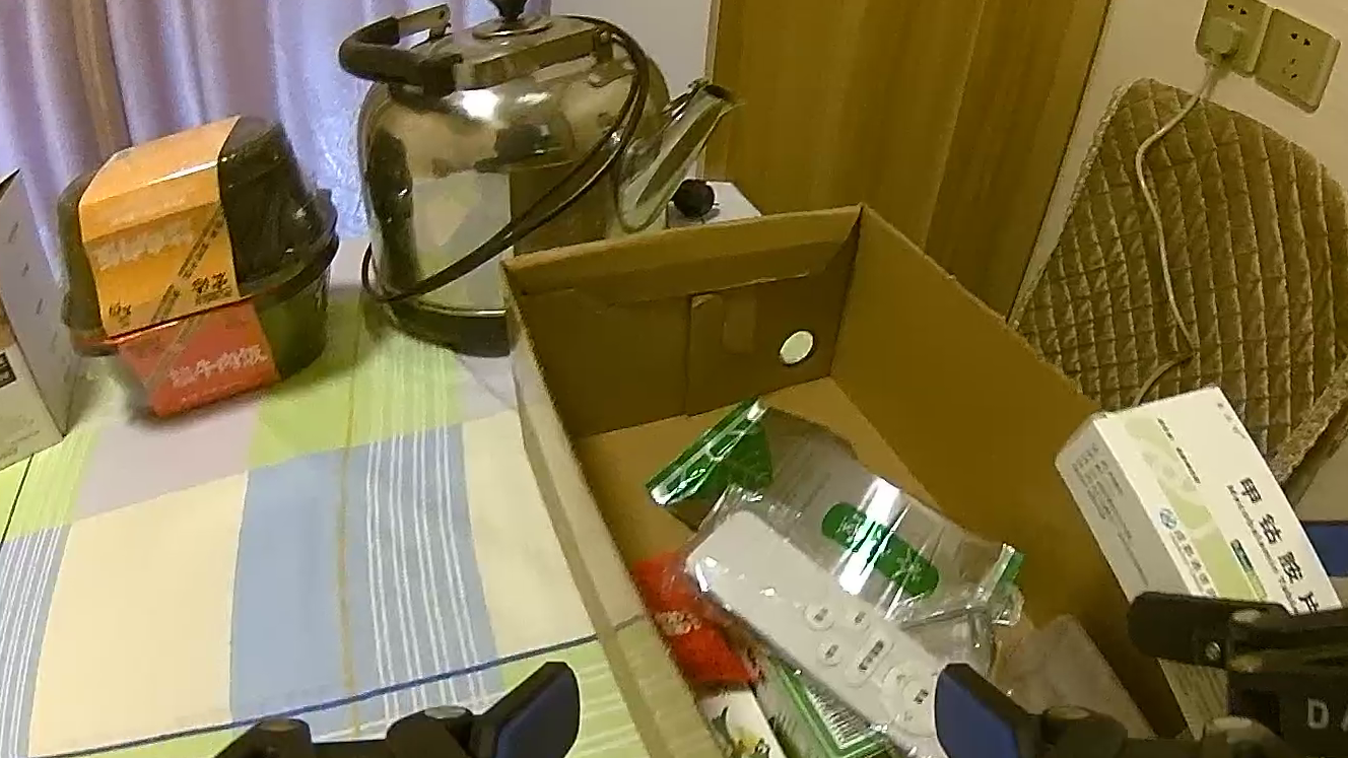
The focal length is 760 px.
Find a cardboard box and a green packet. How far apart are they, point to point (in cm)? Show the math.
Cardboard box: pixel (642, 337), depth ≈ 40.8 cm
Green packet: pixel (743, 446), depth ≈ 41.2 cm
Offset in the image plane ≈ 8.2 cm
Depth offset = 41.2 - 40.8 = 0.4 cm
Straight-line distance = √(offset in the image plane² + depth offset²) = √(8.2² + 0.4²) = 8.2 cm
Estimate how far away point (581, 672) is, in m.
0.342
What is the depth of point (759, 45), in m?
0.619
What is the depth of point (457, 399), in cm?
45.6
